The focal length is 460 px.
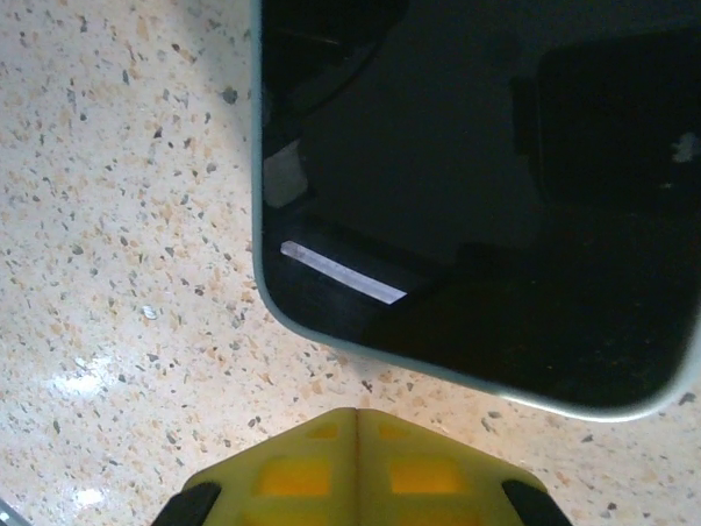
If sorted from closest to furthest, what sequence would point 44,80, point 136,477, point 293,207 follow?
point 293,207, point 44,80, point 136,477

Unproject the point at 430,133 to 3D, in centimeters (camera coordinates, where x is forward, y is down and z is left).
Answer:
(7.3, -2.1, -1.3)

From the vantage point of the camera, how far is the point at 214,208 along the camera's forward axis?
10.3cm

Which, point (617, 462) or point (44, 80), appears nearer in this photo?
point (617, 462)

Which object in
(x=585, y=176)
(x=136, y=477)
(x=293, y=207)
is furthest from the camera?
(x=136, y=477)

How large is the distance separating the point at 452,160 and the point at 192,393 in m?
0.09

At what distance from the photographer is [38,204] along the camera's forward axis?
13.2 cm

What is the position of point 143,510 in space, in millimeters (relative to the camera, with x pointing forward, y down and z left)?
(149, 82, 68)

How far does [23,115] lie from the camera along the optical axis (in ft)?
0.41

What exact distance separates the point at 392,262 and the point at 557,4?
4.5 centimetres

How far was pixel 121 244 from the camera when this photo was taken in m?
0.12

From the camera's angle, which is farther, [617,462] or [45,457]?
[45,457]

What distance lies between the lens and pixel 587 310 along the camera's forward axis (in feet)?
0.22

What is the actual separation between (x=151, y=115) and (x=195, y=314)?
4.9 cm

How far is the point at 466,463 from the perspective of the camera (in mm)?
69

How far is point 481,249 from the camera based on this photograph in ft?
0.24

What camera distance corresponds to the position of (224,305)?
10.9cm

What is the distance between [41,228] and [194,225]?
6.2 centimetres

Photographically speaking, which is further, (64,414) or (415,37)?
(64,414)

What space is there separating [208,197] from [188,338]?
3.8 cm

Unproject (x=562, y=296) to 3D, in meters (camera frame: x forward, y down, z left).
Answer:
(0.069, 0.005, -0.032)

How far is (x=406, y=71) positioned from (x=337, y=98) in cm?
1.3

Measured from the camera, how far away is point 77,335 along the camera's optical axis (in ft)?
0.46
